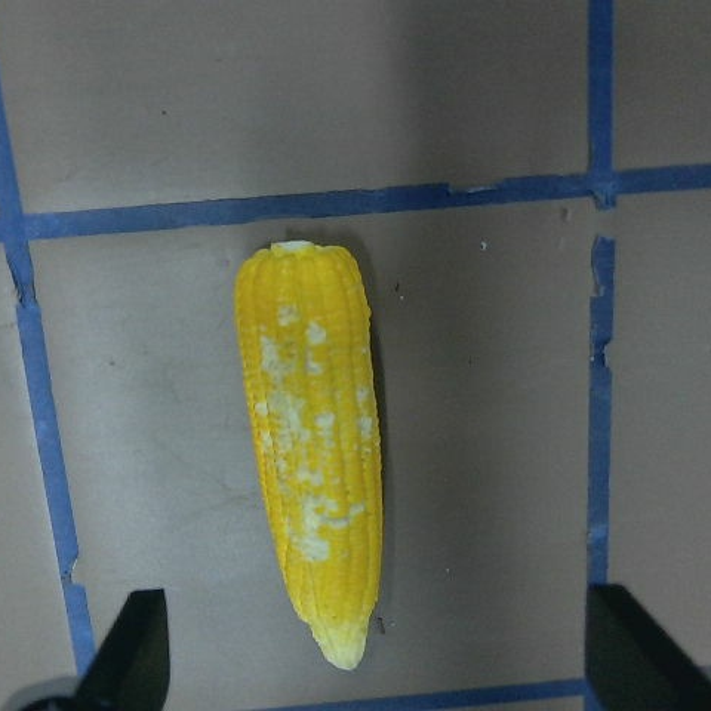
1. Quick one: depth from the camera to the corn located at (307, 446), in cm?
~24.7 centimetres.
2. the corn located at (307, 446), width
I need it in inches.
~1.9 inches.
